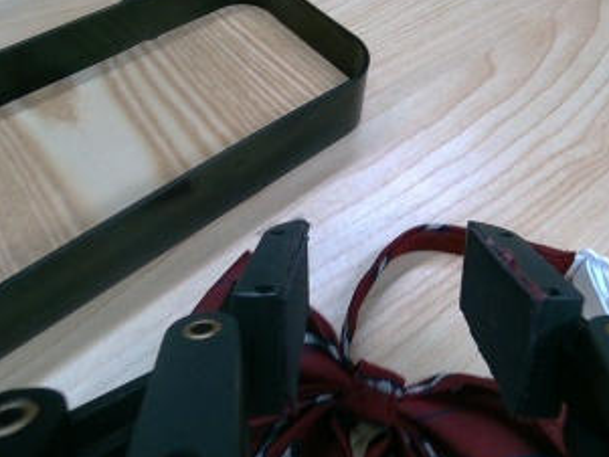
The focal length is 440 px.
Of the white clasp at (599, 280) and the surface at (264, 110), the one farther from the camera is the surface at (264, 110).
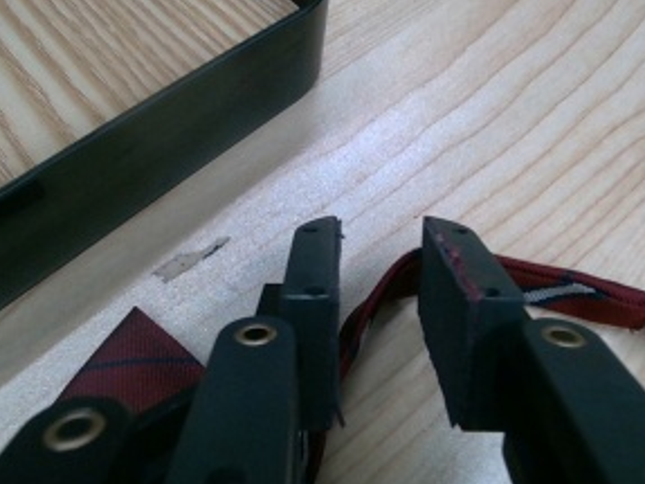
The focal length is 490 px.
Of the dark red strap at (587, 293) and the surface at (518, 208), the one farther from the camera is the surface at (518, 208).
